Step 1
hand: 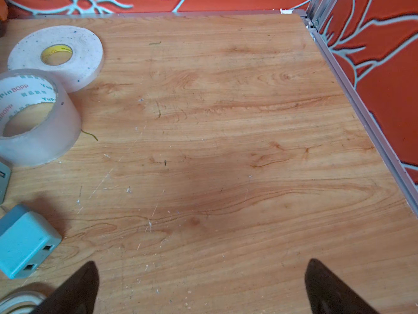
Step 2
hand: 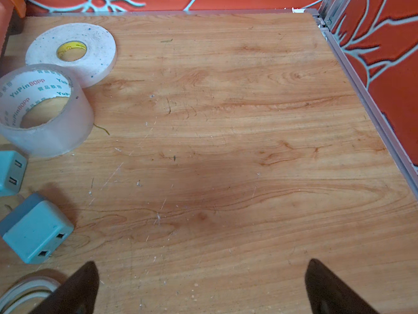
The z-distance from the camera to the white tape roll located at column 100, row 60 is 30 cm.
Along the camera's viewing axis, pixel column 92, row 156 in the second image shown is 25 cm out.
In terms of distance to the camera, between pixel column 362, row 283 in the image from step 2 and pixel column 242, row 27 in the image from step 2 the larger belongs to pixel column 242, row 27 in the image from step 2.
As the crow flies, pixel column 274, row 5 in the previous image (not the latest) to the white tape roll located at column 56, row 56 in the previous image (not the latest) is 42 cm.
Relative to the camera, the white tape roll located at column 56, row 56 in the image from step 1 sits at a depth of 30 cm.
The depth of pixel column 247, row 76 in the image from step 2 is 33 cm.
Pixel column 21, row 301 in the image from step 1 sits 18 cm from the camera.
